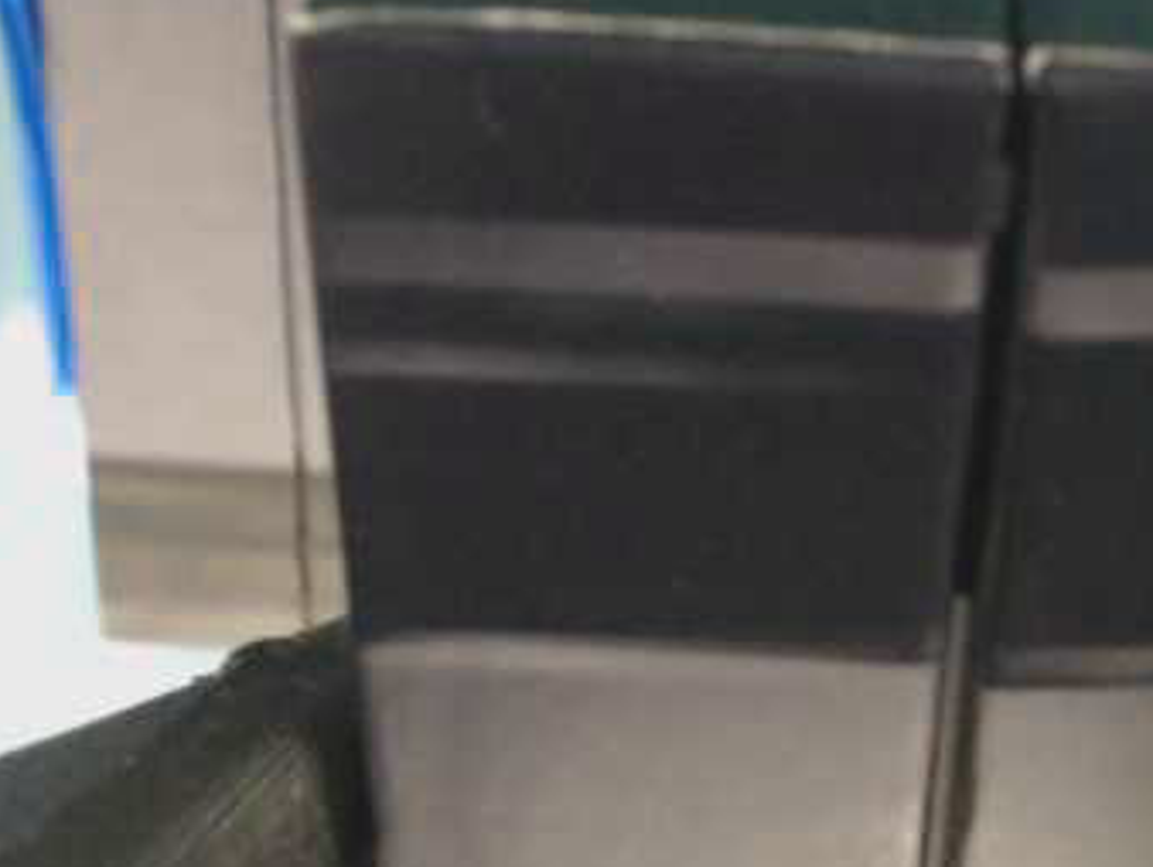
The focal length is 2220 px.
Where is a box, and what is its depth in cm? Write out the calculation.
Pixel: (864, 544)
Endpoints: (342, 482), (967, 482)
Span in pixels = 967 - 342 = 625 px
Physical span ~ 3.1 cm
Depth = focal length * physical span / span in pixels = 2220 * 3.1 / 625 = 11.0 cm
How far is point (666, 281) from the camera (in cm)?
10.1
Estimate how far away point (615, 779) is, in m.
0.121
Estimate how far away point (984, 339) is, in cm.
10.6
